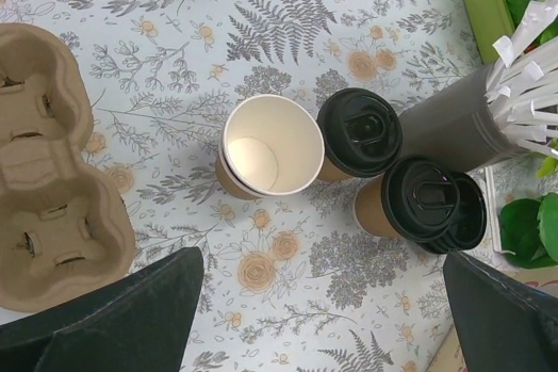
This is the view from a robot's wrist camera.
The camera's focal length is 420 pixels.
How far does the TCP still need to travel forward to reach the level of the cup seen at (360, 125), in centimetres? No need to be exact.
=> 23
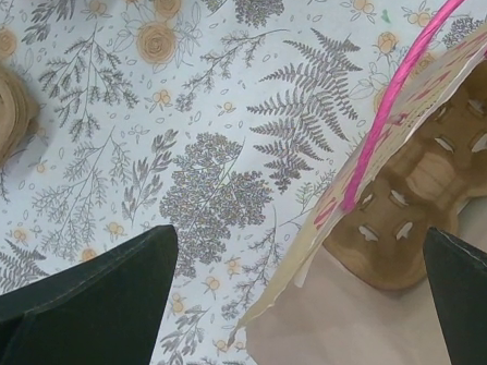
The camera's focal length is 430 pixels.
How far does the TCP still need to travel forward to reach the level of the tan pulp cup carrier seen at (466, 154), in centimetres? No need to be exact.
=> 20
